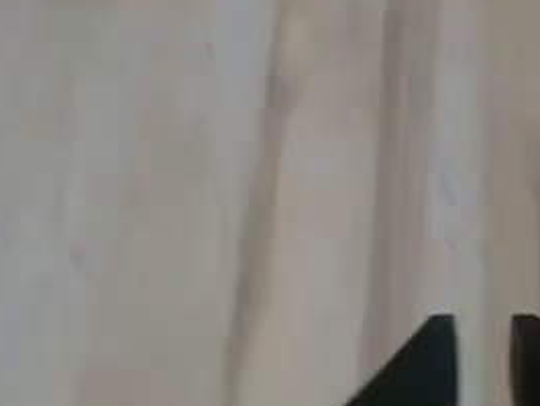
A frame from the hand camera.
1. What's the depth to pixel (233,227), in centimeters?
roughly 25.7 centimeters
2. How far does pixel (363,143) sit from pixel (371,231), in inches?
roughly 1.5 inches
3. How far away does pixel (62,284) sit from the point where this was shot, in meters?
roughly 0.250 meters
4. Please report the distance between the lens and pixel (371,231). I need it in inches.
roughly 10.1 inches
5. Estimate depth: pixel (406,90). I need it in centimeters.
roughly 28.1 centimeters
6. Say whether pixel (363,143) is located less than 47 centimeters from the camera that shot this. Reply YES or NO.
YES
